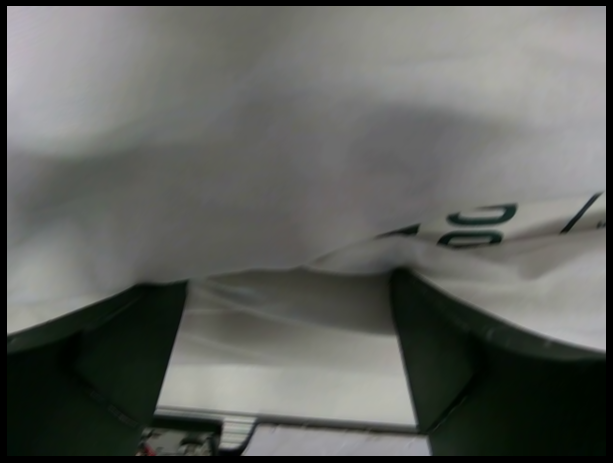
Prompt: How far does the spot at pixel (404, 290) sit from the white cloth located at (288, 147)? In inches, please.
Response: 2.5 inches

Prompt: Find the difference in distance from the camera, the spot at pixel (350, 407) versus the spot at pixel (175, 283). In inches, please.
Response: 4.8 inches

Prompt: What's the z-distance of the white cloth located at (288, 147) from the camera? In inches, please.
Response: 4.1 inches

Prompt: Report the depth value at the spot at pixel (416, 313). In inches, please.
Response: 4.5 inches

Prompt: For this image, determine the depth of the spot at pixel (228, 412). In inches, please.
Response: 10.5 inches

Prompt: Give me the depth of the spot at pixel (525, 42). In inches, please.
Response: 3.3 inches

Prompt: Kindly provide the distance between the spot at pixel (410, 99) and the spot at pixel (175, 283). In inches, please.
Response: 4.0 inches

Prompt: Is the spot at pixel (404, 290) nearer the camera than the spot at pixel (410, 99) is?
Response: no

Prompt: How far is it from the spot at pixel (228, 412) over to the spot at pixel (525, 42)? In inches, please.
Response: 10.8 inches

